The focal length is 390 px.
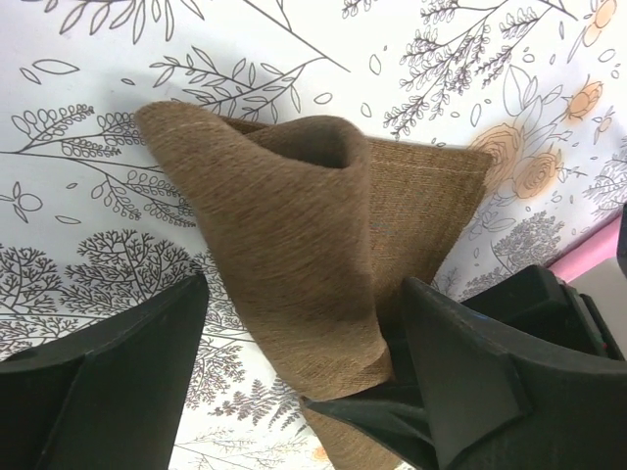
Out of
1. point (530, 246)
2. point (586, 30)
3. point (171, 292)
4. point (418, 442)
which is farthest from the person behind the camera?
point (530, 246)

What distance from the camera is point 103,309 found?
0.14 meters

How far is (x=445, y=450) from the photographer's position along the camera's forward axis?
0.326 ft

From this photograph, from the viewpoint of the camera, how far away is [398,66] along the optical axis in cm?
13.1

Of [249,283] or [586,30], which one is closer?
[249,283]

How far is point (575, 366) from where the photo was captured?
64 millimetres

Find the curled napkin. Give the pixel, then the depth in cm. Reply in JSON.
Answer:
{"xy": [295, 216], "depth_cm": 10.6}

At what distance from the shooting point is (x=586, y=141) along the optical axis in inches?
7.83

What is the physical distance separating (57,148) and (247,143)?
0.171 ft

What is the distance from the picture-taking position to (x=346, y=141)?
4.53 inches

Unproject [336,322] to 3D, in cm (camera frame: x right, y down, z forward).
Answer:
(1.1, 3.0, 13.6)

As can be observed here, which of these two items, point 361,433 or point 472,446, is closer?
point 472,446

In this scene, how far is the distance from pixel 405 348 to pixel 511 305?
0.175ft

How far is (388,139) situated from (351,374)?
0.10 meters

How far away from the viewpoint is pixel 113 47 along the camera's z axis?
0.10m

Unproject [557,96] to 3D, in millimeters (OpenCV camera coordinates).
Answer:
(113, -64, 171)

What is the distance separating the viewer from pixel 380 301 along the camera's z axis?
0.669 feet

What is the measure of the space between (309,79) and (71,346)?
9.7 cm
